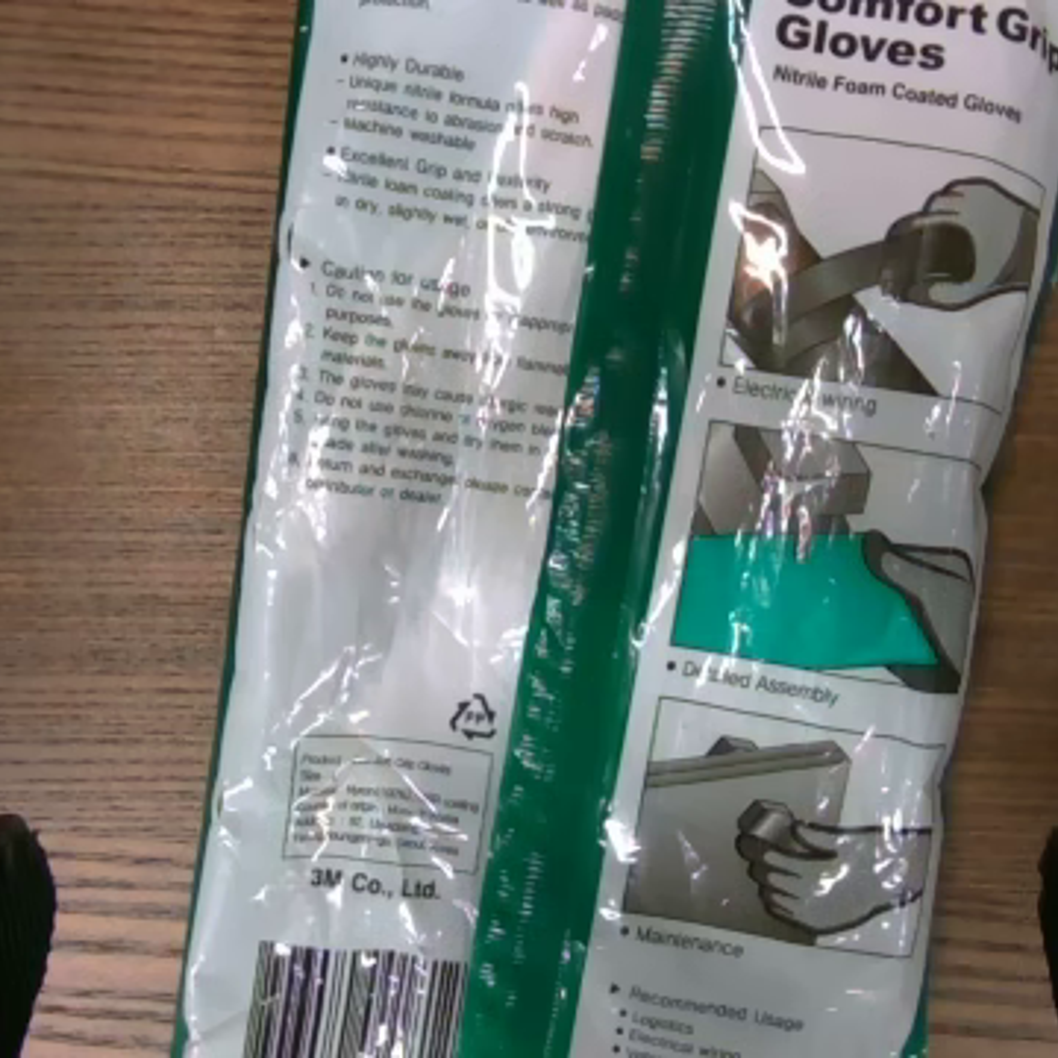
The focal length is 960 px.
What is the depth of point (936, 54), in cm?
15.1
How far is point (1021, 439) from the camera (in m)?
0.17
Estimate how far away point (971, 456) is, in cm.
15.6
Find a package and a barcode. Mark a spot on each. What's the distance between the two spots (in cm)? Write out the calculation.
Package: at (674, 221), depth ≈ 15.5 cm
Barcode: at (348, 1003), depth ≈ 16.6 cm
Difference in the image plane ≈ 14.4 cm
Depth difference = 16.6 − 15.5 = 1.1 cm
Straight-line distance = √(difference in the image plane² + depth difference²) = √(14.4² + 1.1²) = 14.4 cm
